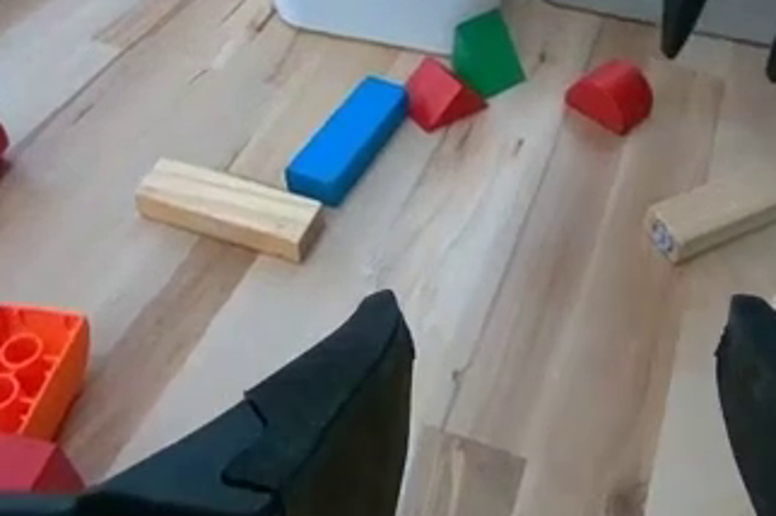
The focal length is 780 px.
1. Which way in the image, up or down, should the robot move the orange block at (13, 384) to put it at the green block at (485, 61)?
up
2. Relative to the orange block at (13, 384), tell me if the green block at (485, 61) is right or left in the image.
right
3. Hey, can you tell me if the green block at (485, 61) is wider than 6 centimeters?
No
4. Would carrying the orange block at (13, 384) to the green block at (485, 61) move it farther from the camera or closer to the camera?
farther
